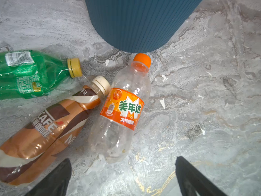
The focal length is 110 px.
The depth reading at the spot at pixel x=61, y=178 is 7.4 cm.
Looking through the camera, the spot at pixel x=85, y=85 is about 16.7 cm away.
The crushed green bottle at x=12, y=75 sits 14.8 cm from the camera.
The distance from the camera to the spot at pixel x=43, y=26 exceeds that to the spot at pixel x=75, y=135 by 5.7 cm.
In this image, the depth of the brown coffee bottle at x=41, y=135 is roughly 12.1 cm.
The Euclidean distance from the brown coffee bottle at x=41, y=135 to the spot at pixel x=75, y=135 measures 4.1 cm.
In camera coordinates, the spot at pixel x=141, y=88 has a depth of 15.7 cm.
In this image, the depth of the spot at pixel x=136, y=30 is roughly 16.8 cm.
